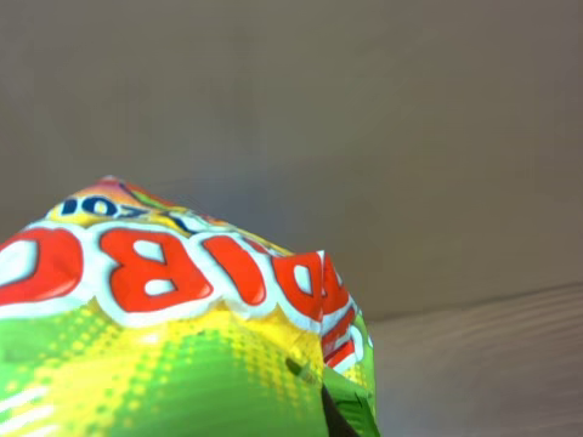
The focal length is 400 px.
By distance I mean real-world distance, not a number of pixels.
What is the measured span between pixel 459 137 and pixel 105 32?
0.264m

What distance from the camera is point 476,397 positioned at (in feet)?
1.359

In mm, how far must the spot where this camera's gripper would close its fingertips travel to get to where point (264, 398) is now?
36

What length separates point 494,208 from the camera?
39.4 centimetres

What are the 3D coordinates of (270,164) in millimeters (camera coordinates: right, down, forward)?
(-17, -42, 304)

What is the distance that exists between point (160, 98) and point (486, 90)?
0.754 feet

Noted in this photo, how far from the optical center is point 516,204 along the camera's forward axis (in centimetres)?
39.7

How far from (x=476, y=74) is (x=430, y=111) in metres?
0.037

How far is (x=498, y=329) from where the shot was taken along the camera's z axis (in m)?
0.465

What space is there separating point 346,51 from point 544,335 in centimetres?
39.8

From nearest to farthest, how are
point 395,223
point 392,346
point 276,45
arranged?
point 276,45 → point 395,223 → point 392,346

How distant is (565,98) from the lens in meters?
0.314

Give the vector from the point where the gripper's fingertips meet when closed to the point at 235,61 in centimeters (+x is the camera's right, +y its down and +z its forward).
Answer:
(-2.8, -13.1, 14.6)

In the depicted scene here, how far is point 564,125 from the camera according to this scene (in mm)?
334

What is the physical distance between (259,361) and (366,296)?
1.359 feet

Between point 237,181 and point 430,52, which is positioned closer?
point 430,52

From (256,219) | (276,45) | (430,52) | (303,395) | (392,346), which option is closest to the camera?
(303,395)

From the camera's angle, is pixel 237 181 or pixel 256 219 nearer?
pixel 237 181

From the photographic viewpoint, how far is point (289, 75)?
255mm

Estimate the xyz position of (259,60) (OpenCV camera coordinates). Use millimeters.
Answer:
(-20, -98, 243)

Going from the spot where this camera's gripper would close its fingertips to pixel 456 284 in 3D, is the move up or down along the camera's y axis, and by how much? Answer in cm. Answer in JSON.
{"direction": "down", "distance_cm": 4.5}

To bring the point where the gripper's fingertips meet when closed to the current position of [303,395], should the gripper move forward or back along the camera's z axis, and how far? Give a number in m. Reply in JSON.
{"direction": "back", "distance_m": 0.030}

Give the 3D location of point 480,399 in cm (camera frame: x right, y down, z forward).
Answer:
(19.1, 18.4, 41.2)

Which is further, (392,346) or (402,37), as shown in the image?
(392,346)

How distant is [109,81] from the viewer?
23.3 centimetres

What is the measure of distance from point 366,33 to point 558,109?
0.595 feet

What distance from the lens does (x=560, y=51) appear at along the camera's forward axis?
28.2 cm
